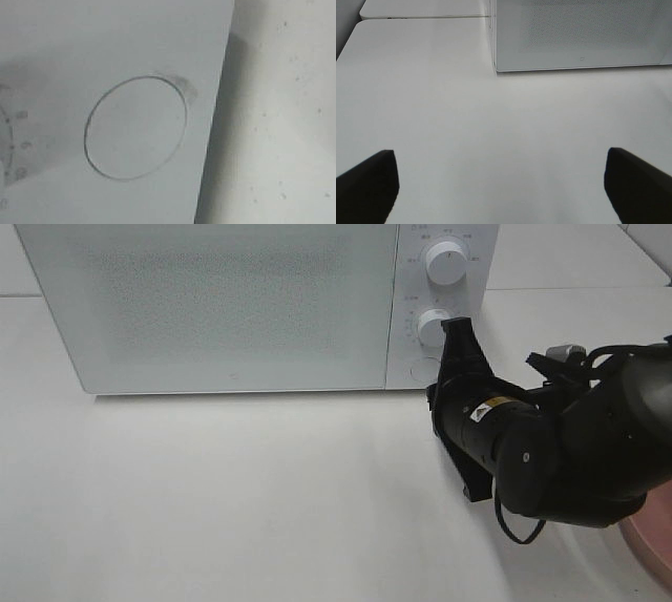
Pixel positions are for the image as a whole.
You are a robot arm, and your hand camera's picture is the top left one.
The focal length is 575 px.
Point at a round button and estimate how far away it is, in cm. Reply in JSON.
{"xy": [134, 126], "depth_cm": 17.5}
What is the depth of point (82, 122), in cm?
16.6
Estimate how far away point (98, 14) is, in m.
0.154
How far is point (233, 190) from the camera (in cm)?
21.3
